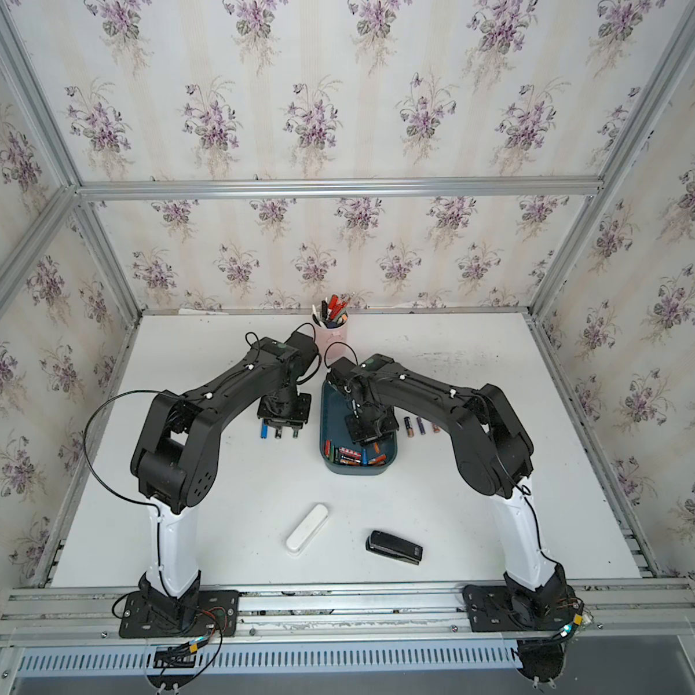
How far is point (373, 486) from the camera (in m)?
0.91
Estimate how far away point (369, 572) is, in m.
0.80
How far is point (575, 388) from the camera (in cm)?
111.7
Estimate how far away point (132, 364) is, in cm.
112.0
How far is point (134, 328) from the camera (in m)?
1.24
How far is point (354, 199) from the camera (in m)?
1.03
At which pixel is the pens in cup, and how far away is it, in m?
(332, 314), 1.086 m
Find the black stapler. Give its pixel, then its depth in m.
(378, 541), 0.791 m
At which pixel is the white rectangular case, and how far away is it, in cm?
(297, 539), 79.6 cm
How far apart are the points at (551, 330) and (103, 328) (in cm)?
124.6
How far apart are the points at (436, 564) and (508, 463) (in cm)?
35.7
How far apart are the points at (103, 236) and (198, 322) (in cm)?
32.1
